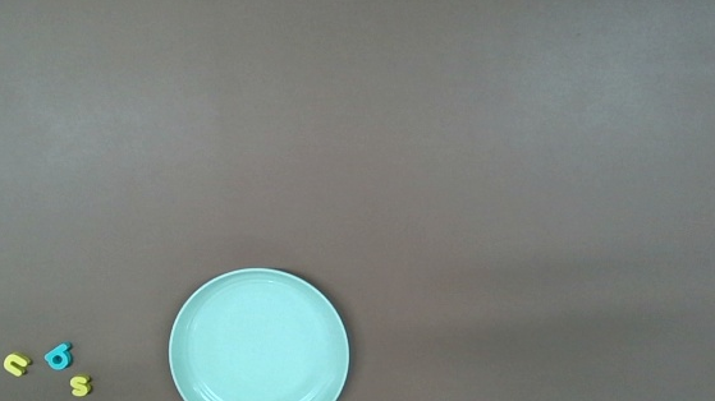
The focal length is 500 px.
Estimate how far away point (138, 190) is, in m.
0.543
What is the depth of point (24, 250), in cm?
55.8
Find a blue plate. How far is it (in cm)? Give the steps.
Location: (259, 341)
Endpoints: (169, 353), (348, 353)
Size in the image = 348 - 169 = 179 px
Real size ≈ 19.9 cm
Distance from the camera = focal length × real size / size in the image = 500 × 19.9 / 179 = 55.6 cm
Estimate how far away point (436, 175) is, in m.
0.531
